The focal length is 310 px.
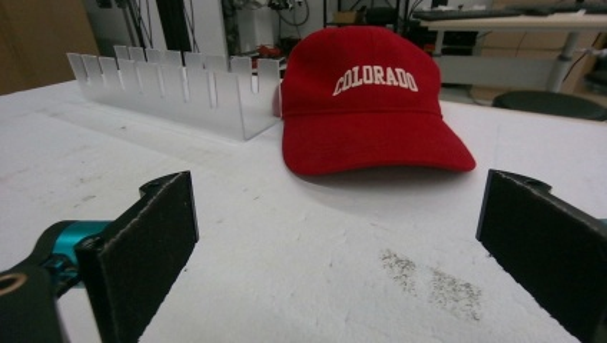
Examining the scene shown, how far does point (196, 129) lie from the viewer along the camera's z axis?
33.7 centimetres

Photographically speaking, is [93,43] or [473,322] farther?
[93,43]

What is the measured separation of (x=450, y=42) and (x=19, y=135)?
2.559 m

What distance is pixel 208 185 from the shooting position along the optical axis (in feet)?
0.799

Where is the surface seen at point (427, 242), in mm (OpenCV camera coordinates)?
(73, 42, 183)

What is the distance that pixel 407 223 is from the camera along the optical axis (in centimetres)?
19.8

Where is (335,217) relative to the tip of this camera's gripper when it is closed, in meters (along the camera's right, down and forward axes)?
(0.012, 0.024, 0.092)

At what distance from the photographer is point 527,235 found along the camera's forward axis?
77 mm

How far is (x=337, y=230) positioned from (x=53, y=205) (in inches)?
8.13

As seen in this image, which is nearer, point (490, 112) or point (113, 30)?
point (490, 112)

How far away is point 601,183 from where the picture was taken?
23.0 centimetres

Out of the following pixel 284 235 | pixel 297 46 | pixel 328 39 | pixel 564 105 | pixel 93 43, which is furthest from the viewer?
pixel 93 43

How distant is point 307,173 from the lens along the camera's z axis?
238mm

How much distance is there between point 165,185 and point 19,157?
1.047ft

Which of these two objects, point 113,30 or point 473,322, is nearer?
point 473,322

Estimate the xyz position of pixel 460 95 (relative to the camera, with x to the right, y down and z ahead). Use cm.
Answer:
(124.0, -60.2, 244.9)

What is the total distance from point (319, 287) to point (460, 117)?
11.05 inches

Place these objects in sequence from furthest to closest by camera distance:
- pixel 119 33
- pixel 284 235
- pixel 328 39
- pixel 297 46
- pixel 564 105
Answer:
pixel 119 33, pixel 564 105, pixel 297 46, pixel 328 39, pixel 284 235

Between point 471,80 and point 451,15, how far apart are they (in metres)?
0.543

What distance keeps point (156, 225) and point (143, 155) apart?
24.7 centimetres

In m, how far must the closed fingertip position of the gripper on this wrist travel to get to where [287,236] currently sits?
0.087

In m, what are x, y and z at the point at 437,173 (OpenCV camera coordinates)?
(0.107, 0.002, 0.248)

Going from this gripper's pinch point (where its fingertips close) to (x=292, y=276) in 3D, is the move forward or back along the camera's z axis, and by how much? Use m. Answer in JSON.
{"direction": "forward", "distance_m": 0.052}

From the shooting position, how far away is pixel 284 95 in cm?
32.6

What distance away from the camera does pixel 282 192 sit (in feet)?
0.760

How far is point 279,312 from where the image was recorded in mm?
147

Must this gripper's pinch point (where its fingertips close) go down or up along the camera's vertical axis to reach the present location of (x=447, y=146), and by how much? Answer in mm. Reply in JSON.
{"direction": "up", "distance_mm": 25}
